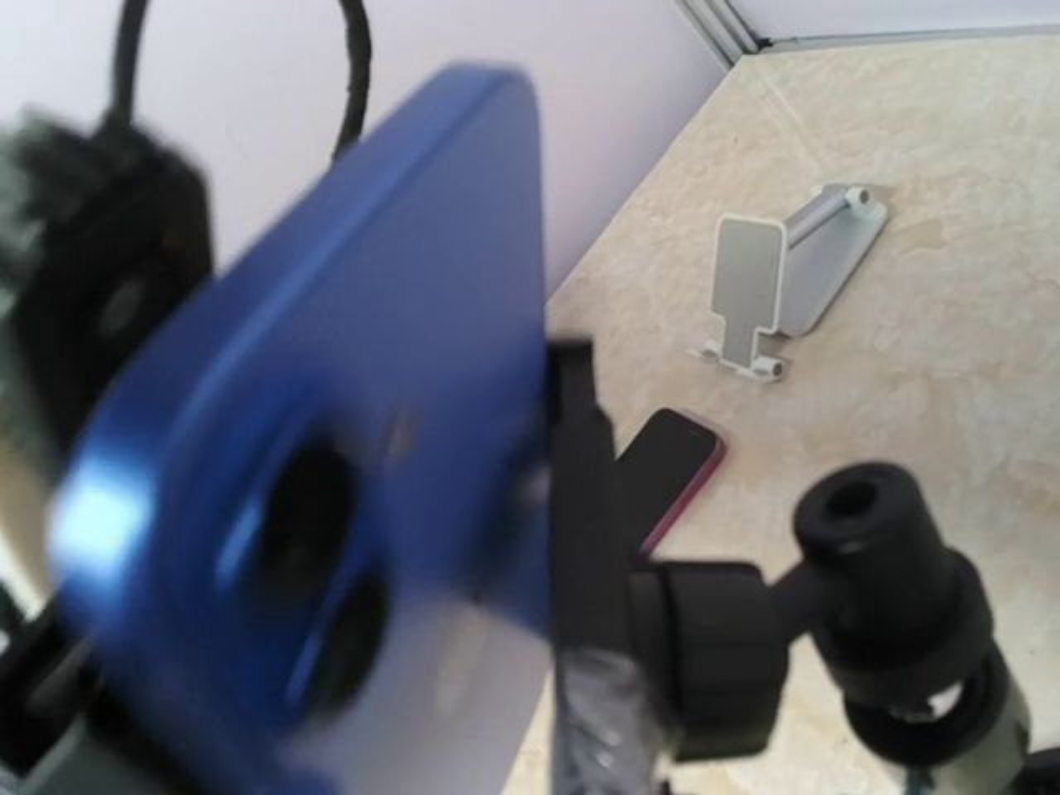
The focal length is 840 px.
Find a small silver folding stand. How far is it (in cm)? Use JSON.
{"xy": [756, 249], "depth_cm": 50.1}
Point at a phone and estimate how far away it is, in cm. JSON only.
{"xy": [674, 454], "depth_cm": 51.5}
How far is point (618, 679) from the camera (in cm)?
8.8
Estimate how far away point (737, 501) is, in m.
0.471
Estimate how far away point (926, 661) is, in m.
0.122
